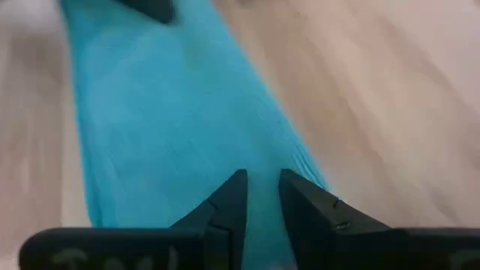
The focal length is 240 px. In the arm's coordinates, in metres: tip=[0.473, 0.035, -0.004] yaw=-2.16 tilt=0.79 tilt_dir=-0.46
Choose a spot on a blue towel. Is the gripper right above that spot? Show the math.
Blue towel: pixel (184, 122)
Spot straight below the gripper: (264, 181)
Offset right in the picture ≈ -0.043 m
Offset up in the picture ≈ 0.035 m
Picture right, in the arm's axes = (cos(yaw), sin(yaw)) = (cos(-2.16), sin(-2.16)) = (-0.556, -0.831)
Picture up, in the arm's axes = (-sin(yaw), cos(yaw)) = (0.831, -0.556)
Move = offset right * picture right + offset up * picture up = -0.043 * (-0.556, -0.831) + 0.035 * (0.831, -0.556) = (0.053, 0.016) m
Target = tip + move = (0.473, 0.035) + (0.053, 0.016) = (0.526, 0.051) m
Distance to move = sqrt(0.053^2 + 0.016^2) = 0.055 m
Lined up (within 0.02 m)? 0.055 >= 0.02, so no
